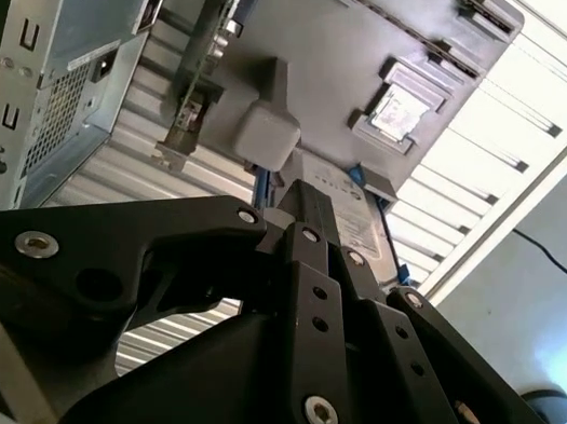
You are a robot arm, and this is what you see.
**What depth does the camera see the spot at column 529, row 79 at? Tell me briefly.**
In camera coordinates, the spot at column 529, row 79 has a depth of 34.2 cm.

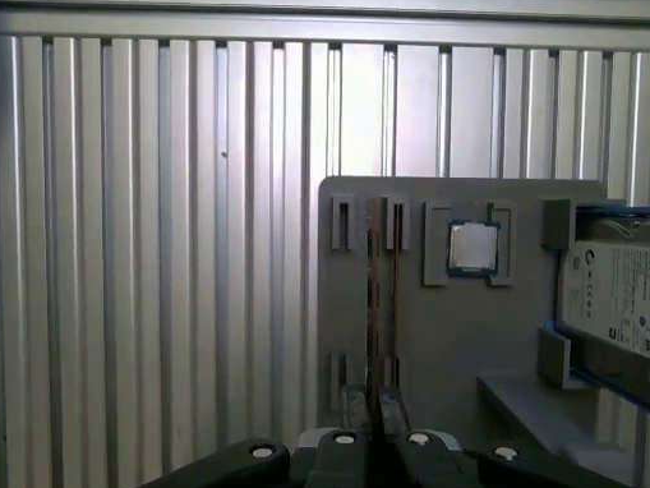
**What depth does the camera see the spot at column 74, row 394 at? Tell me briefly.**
In camera coordinates, the spot at column 74, row 394 has a depth of 36.4 cm.

